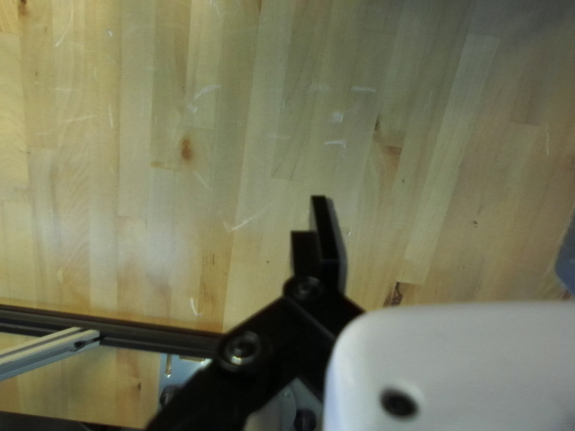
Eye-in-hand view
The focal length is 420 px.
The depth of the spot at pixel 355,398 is 6.6 cm.
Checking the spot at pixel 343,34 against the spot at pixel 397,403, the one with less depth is the spot at pixel 397,403.
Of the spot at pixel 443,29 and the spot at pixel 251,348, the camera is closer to the spot at pixel 251,348.
